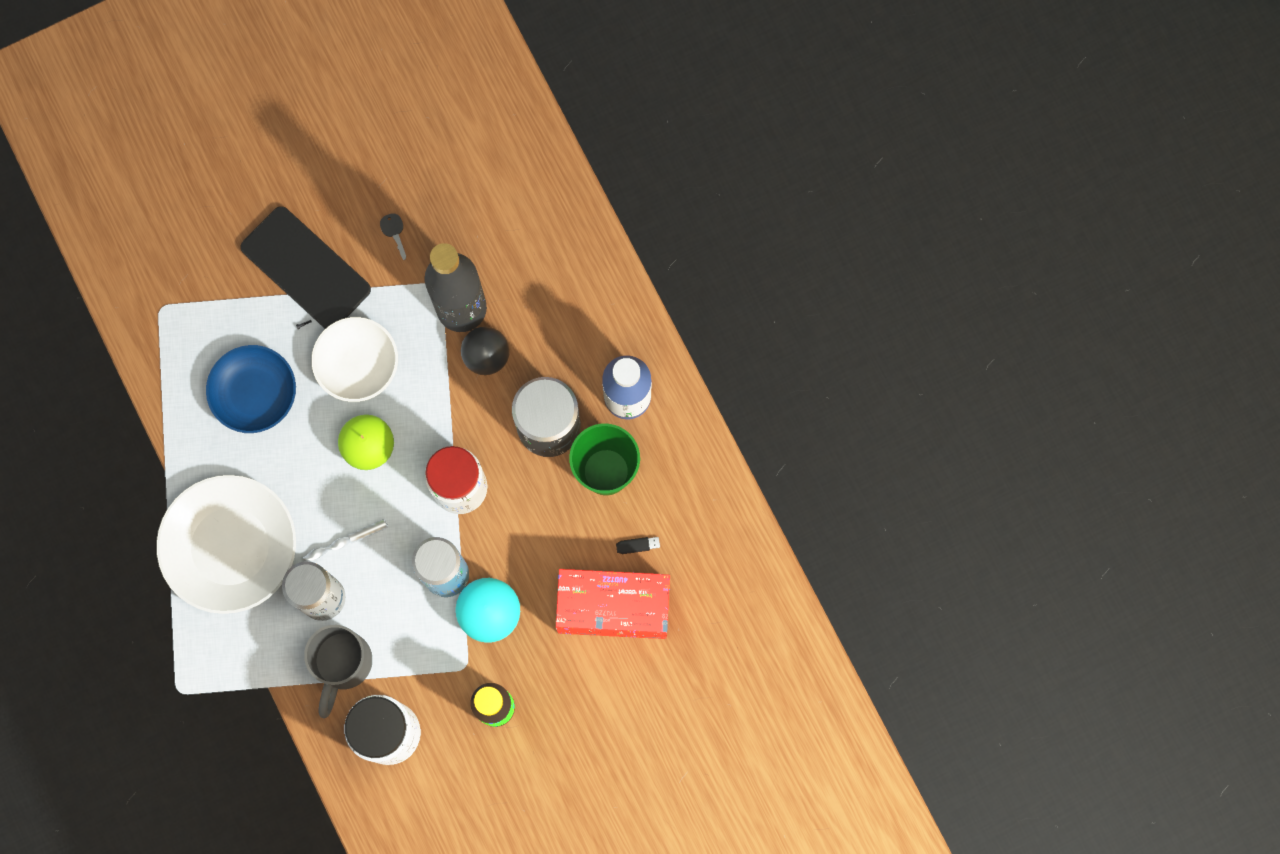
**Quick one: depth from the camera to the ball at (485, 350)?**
Looks like 254cm.

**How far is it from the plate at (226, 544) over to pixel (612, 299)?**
They're about 53cm apart.

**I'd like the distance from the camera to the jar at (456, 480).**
Estimated at 245cm.

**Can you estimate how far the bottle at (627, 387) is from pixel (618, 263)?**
I get 21cm.

